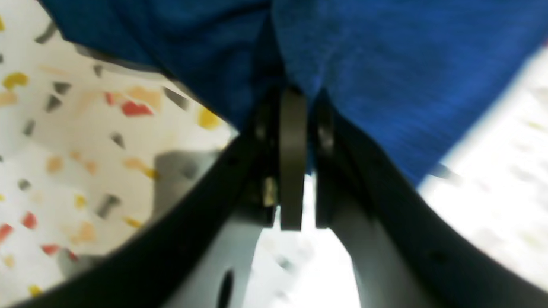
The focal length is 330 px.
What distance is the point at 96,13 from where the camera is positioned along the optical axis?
6.10 inches

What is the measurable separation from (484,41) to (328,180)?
12.7 cm

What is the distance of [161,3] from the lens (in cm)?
14.7

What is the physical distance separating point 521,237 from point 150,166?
210 mm

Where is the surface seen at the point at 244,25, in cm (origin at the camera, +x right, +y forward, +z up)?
(-1.4, 15.1, 6.0)

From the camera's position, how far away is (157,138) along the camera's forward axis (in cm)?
17.7

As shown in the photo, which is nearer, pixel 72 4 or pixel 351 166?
pixel 351 166

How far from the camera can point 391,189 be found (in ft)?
0.233

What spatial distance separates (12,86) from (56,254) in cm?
9.1

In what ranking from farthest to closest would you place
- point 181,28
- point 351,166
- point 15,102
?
point 15,102, point 181,28, point 351,166

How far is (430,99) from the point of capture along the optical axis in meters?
0.151

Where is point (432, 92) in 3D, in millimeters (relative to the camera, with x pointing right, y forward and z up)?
(77, 151, 30)

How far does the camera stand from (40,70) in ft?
0.575

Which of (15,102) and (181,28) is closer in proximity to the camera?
(181,28)

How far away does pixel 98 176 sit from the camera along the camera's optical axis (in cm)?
18.1

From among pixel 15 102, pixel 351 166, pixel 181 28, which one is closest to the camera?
pixel 351 166

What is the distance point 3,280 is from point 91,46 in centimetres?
13.5

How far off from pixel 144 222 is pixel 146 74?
7.9 cm

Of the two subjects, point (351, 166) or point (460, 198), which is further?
point (460, 198)

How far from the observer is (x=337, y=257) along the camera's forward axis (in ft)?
0.595

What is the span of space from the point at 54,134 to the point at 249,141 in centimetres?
14.0

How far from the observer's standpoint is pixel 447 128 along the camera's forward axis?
0.510ft

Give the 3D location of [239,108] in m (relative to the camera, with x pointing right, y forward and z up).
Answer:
(-0.016, 0.157, 0.022)
